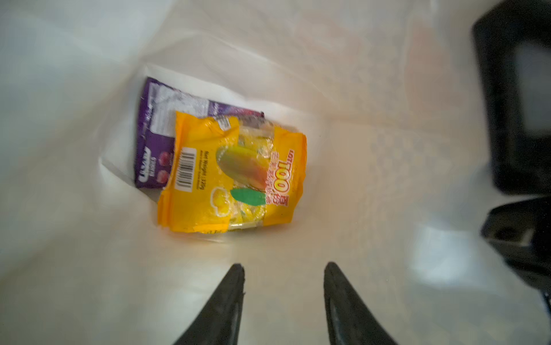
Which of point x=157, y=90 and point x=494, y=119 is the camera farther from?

Point x=157, y=90 is the farther one.

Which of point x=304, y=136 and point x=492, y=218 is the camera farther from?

Point x=304, y=136 is the farther one.

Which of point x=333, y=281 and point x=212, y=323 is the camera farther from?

Point x=333, y=281 is the farther one.

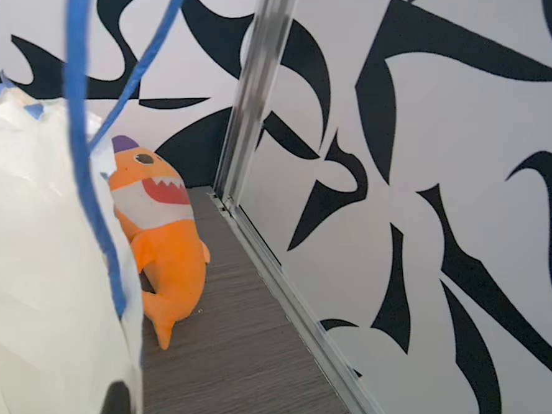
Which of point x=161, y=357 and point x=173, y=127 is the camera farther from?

Point x=173, y=127 is the farther one.

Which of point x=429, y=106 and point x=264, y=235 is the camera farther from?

Point x=264, y=235 is the farther one.

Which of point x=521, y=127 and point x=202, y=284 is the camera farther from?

Point x=202, y=284 is the farther one.

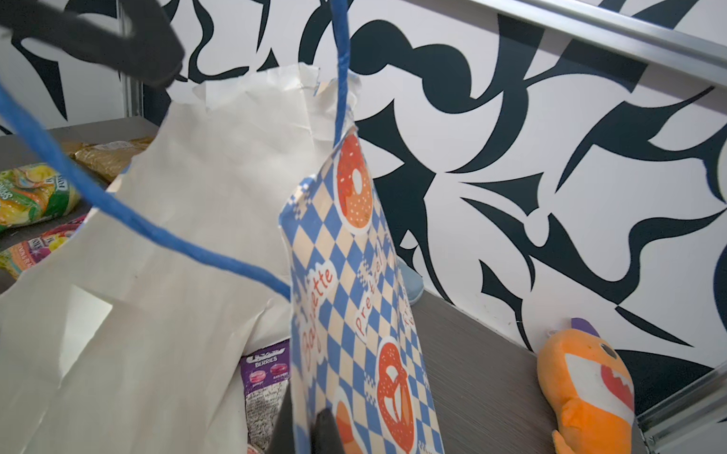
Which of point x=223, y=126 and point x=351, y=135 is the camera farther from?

Point x=223, y=126 is the farther one.

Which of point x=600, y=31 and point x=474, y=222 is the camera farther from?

Point x=474, y=222 is the farther one.

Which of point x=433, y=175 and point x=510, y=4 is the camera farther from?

Point x=433, y=175 is the farther one.

